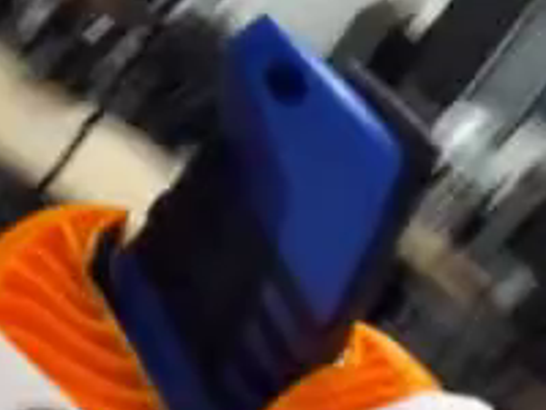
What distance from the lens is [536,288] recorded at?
3.550 metres

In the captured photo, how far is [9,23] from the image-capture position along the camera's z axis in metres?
3.238

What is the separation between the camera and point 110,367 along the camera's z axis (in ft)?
0.496

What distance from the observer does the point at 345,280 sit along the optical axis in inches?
6.06

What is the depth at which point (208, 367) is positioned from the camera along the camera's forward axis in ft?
0.537

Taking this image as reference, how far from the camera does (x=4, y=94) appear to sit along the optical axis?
8.031ft

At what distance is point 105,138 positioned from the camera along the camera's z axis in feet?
8.726
